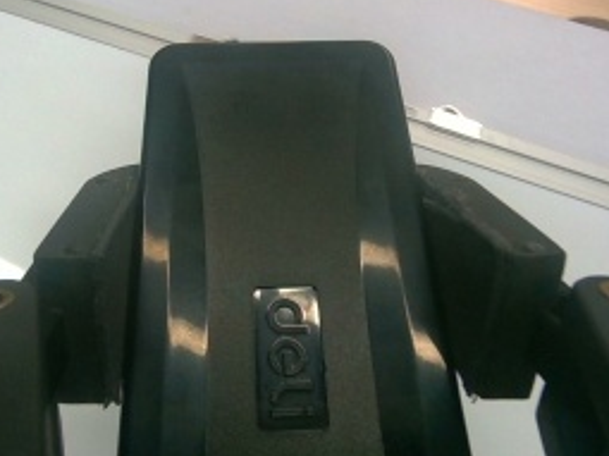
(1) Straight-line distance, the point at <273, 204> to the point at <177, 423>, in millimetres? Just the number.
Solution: 35
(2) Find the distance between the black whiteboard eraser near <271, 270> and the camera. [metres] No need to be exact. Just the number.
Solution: 0.08
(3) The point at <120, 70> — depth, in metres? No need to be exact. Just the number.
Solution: 0.20
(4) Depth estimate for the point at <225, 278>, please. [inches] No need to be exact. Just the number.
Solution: 3
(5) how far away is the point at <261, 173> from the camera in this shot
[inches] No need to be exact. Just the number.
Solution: 3
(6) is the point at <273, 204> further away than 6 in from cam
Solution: nope
